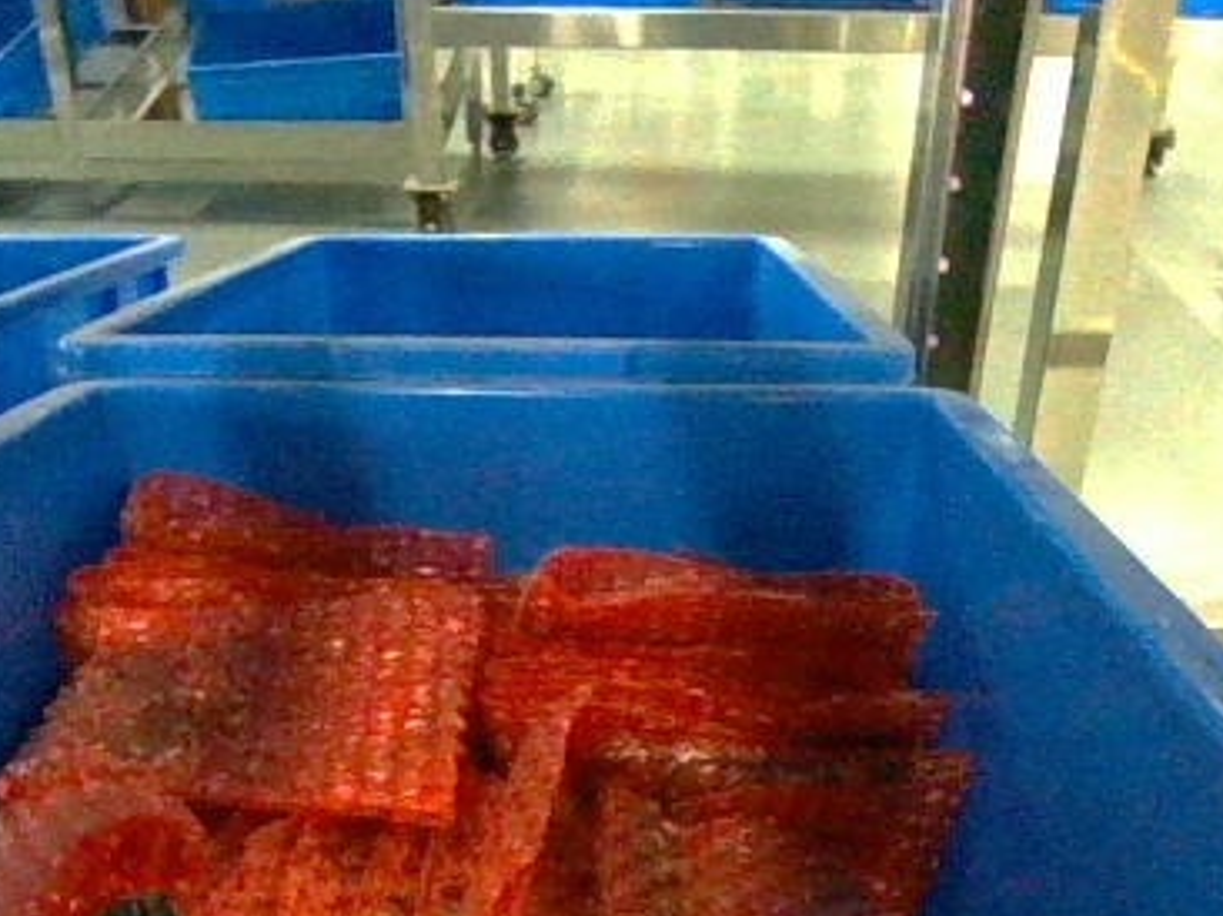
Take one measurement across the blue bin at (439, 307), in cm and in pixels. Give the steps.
Real size ≈ 35.4 cm
Opposite edges: (135, 305), (870, 310)
Size in the image = √((870 - 135)² + (310 - 305)²) = 735 px
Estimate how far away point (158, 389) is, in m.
0.52
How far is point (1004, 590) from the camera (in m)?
0.39
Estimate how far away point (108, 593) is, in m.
0.47
